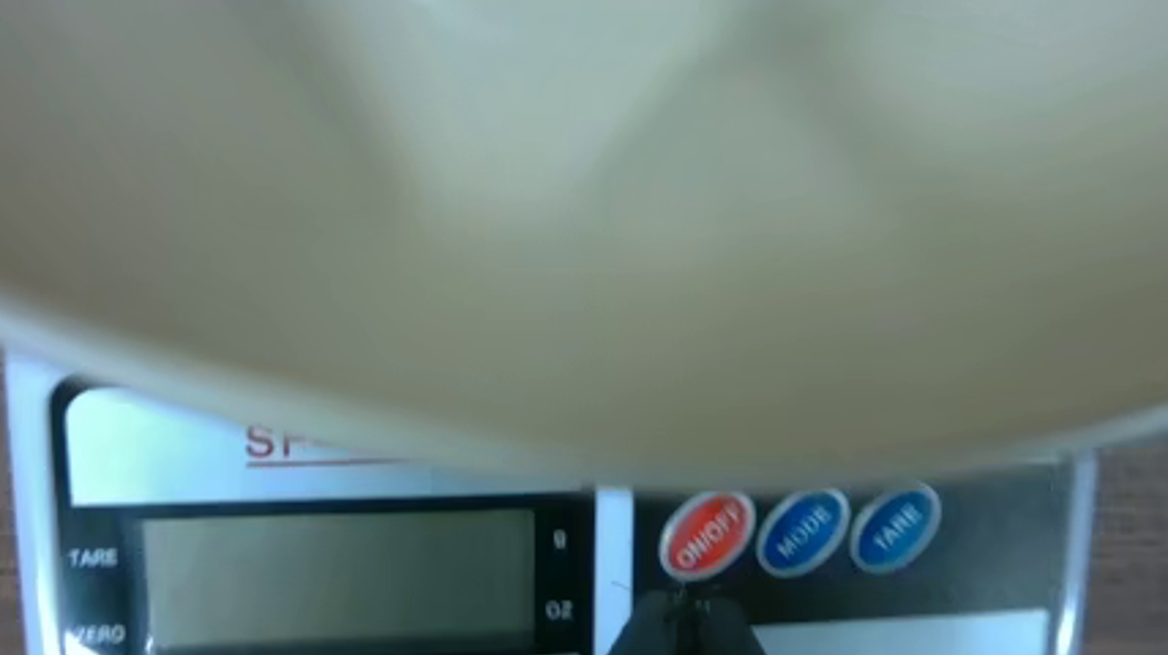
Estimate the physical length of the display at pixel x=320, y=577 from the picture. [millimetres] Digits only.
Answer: 49
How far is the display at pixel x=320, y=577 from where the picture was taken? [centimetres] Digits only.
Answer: 11.8
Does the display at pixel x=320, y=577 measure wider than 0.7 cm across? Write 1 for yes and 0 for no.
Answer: 1
